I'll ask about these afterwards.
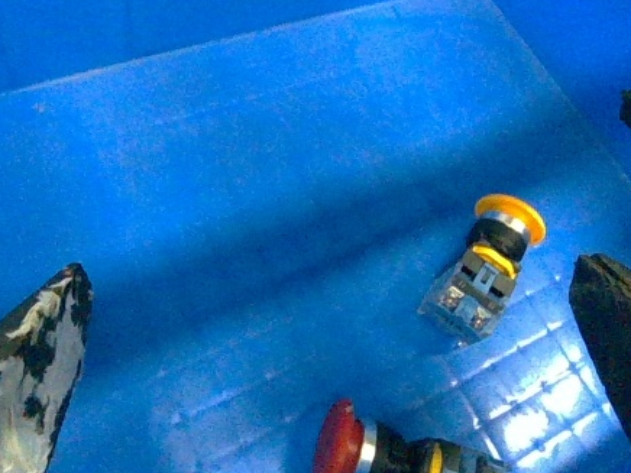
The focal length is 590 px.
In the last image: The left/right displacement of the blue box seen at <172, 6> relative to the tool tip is 6.9 cm to the left.
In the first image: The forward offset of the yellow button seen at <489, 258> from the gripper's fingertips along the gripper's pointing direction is 14.8 cm.
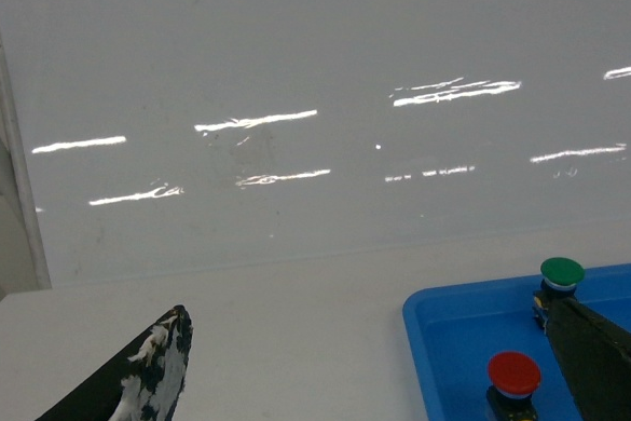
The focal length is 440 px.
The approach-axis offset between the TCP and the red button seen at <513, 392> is 13.3 cm.
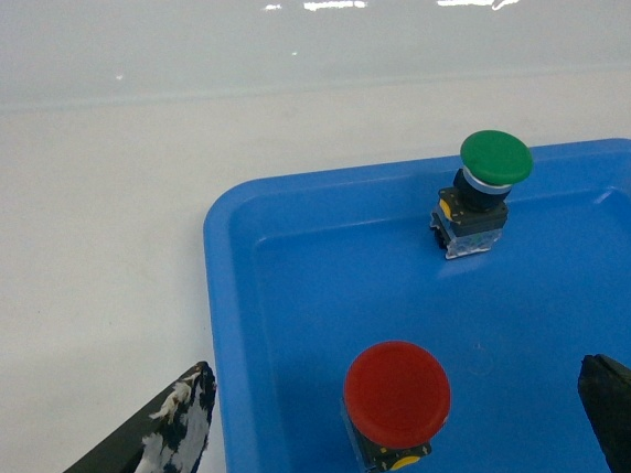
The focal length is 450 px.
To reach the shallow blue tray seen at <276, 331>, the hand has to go left.
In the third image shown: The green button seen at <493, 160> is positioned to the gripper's right.
